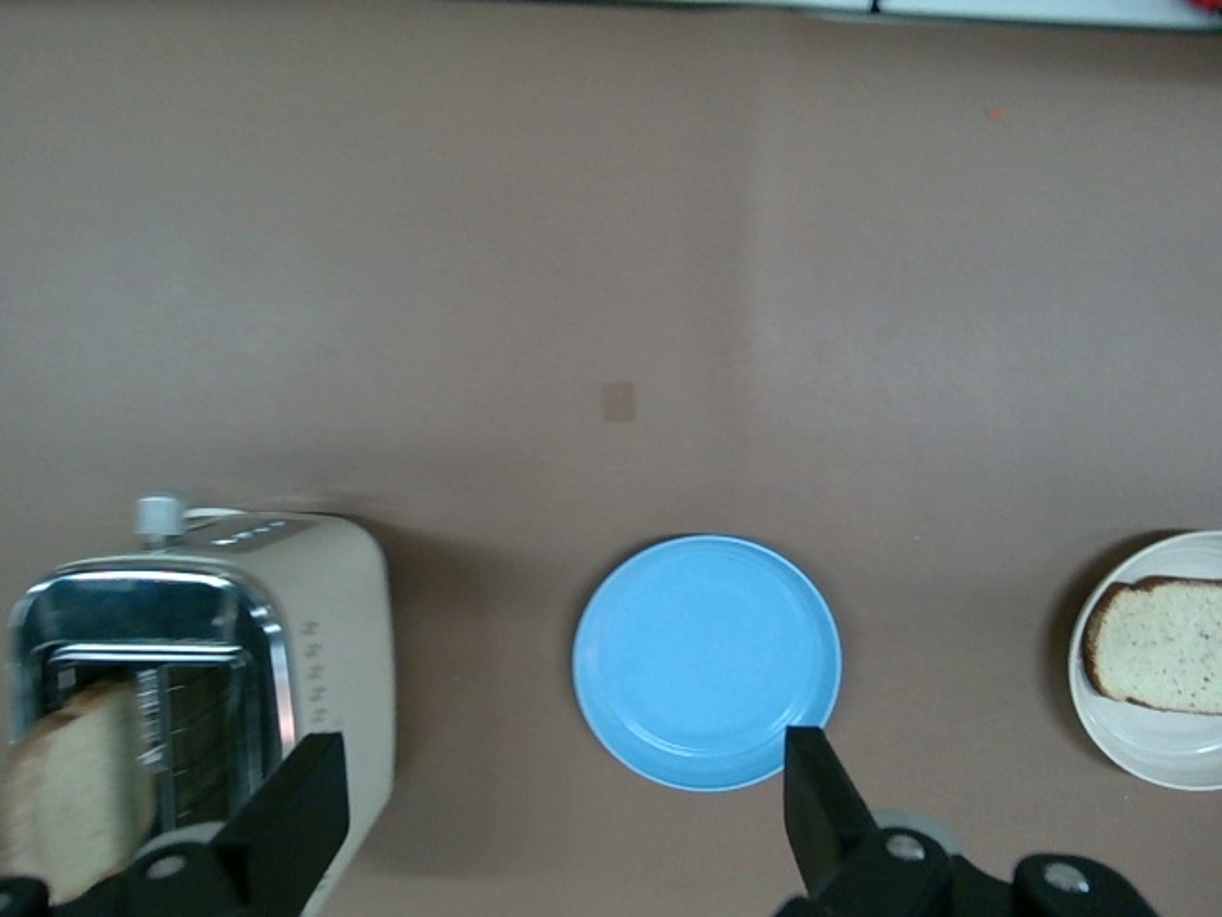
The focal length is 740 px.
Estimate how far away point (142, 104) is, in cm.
54.3
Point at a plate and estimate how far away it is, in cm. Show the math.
Pixel: (707, 648)
Opposite edges: (612, 754), (797, 569)
Size in the image = √((797 − 612)² + (754 − 569)²) = 262 px
True size ≈ 19.9 cm
Distance = focal length × true size ÷ size in the image = 740 × 19.9 ÷ 262 = 56.2 cm
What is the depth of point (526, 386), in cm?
55.8
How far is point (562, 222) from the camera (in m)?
0.545
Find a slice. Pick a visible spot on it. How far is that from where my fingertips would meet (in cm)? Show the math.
Where the fingertips would meet: at (570, 746), depth ≈ 16.4 cm
Slice: at (1152, 644), depth ≈ 54.5 cm
Forward = object depth − fingertip depth = 54.5 − 16.4 = 38.1 cm
Right of the fingertips ≈ 40.8 cm
Down from the fingertips ≈ 7.0 cm
Straight-line distance = √(forward² + right² + down²) = √(38.1² + 40.8² + 7.0²) = 56.3 cm
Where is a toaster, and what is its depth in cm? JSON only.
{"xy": [249, 619], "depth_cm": 39.1}
